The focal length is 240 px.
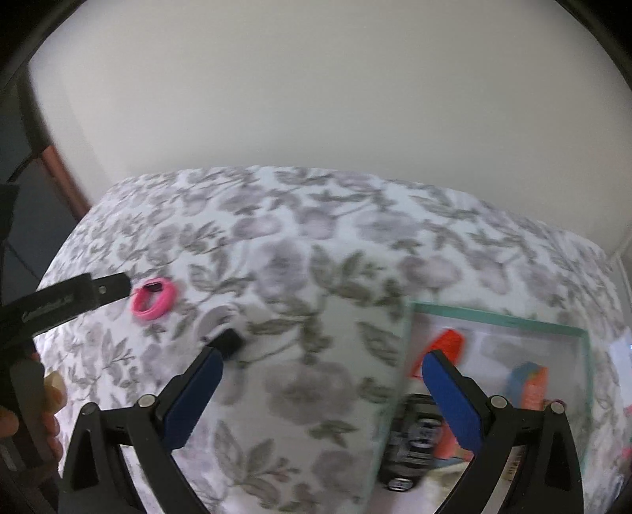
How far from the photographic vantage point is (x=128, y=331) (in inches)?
8.96

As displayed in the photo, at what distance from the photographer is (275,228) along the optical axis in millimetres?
291

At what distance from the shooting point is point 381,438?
132 mm

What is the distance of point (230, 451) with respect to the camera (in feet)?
0.511

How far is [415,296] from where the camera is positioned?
22.0cm

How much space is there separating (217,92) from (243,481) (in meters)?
0.532

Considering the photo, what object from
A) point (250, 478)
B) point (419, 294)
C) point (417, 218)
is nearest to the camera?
point (250, 478)

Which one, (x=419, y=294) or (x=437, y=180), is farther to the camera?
(x=437, y=180)

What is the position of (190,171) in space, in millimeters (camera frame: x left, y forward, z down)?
(277, 429, -227)

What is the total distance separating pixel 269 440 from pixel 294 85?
1.412 feet

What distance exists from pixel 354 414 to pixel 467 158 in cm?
35.3

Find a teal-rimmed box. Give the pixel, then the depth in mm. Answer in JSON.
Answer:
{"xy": [493, 314], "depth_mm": 170}

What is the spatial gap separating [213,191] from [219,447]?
1.205ft

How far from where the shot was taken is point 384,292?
0.226 meters

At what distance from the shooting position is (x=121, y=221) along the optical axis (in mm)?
374

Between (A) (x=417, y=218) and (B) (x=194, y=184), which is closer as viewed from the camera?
(A) (x=417, y=218)

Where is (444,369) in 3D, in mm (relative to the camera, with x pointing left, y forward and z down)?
(-50, 84, 37)

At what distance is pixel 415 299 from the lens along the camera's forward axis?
0.218m
